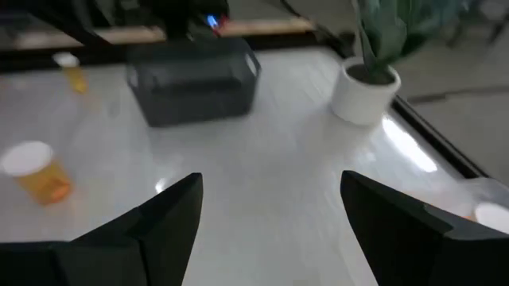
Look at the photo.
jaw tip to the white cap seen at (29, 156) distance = 0.30 metres
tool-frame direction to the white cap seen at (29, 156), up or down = down
